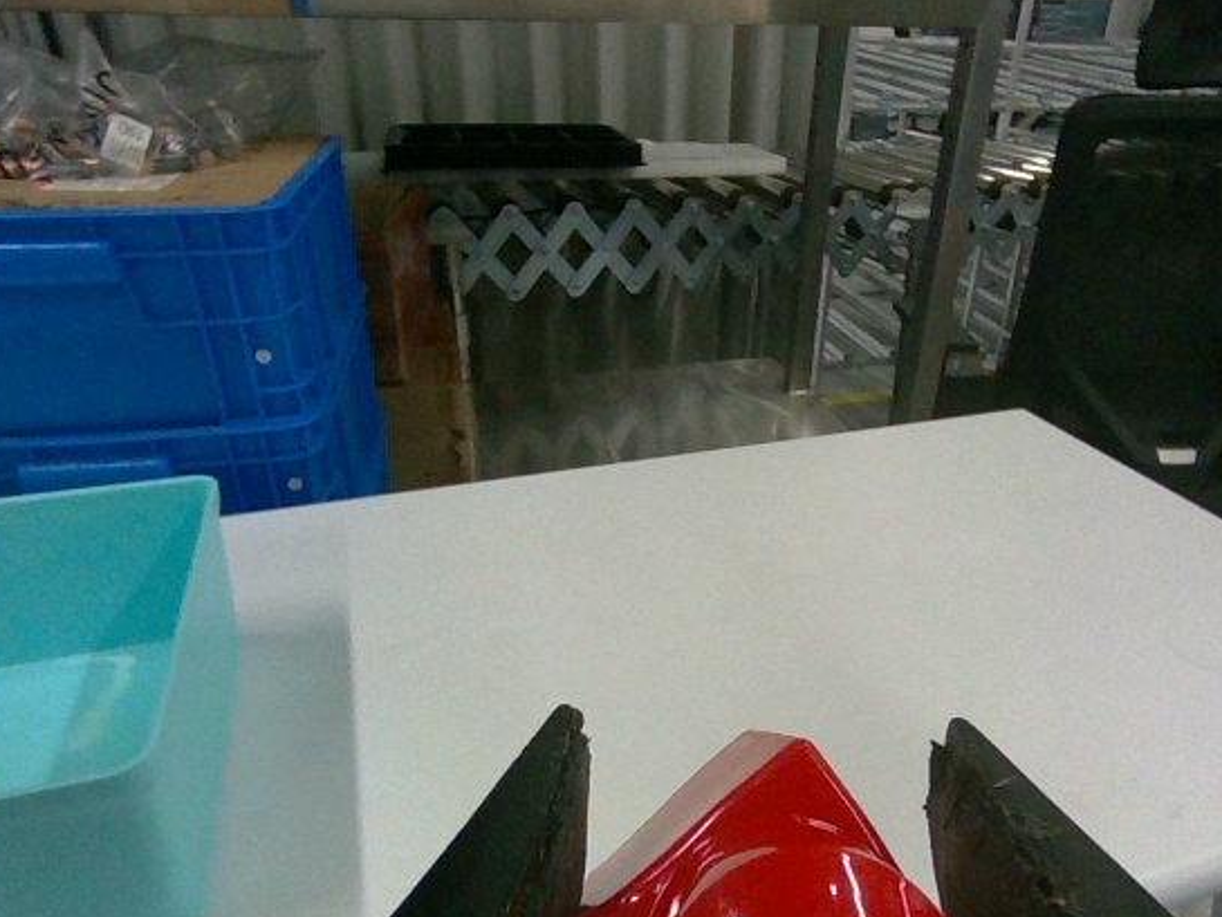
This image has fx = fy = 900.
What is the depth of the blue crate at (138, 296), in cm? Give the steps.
Physical span ≈ 15.7 cm
Endpoints: (124, 209), (159, 428)
Span in pixels = √((159 − 124)² + (428 − 209)²) = 222 px
Depth = focal length × physical span / span in pixels = 900 × 15.7 / 222 = 63.6 cm
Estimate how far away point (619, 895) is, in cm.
8.1
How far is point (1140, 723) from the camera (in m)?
0.516
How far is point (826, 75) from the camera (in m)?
1.333
